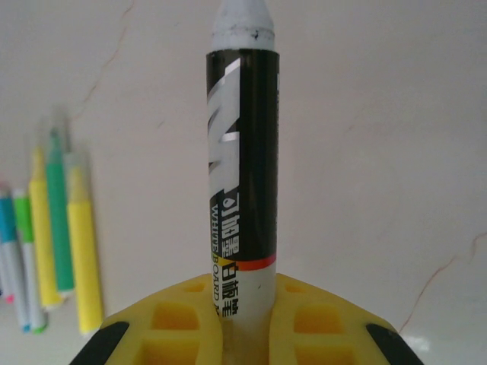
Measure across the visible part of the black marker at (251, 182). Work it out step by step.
Physical size ≈ 1.6 cm
Endpoints: (208, 182), (277, 182)
Size in the image = 277 - 208 = 69 px
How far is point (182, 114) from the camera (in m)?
0.20
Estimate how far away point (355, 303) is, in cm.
17.9
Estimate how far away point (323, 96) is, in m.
0.18
